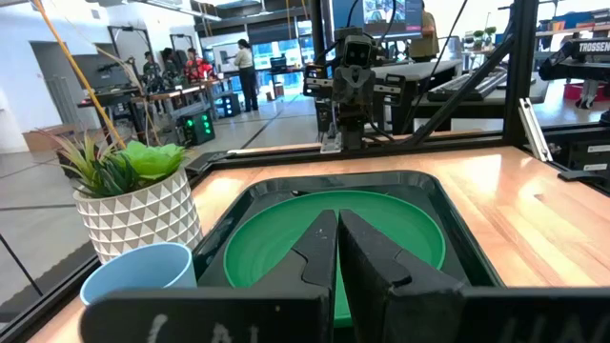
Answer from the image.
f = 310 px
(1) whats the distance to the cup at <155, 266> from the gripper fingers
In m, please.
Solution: Distance is 0.23 m.
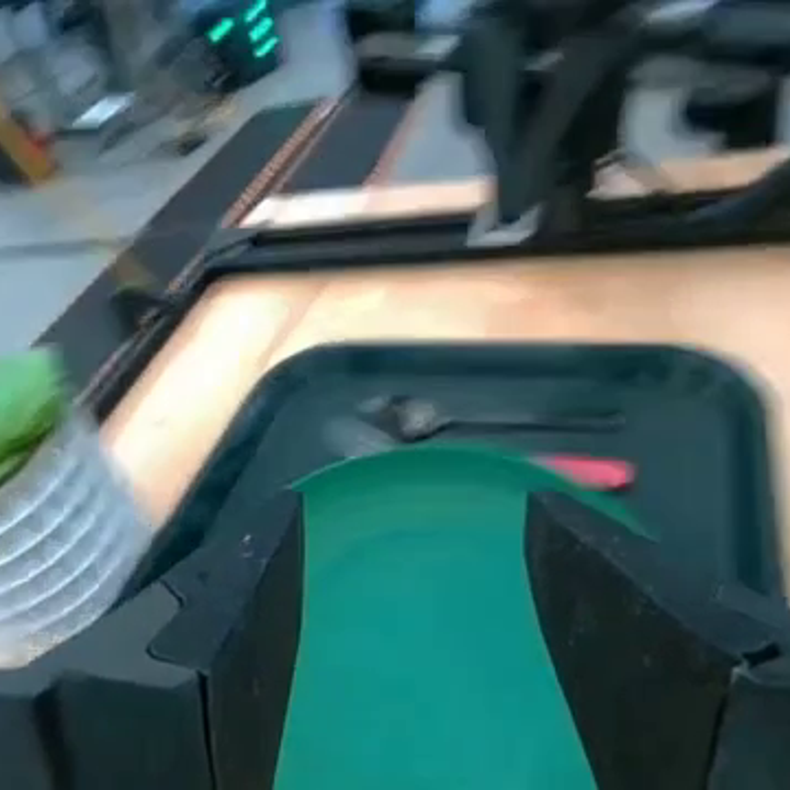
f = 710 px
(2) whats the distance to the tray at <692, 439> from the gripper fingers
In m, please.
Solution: Distance is 0.38 m.
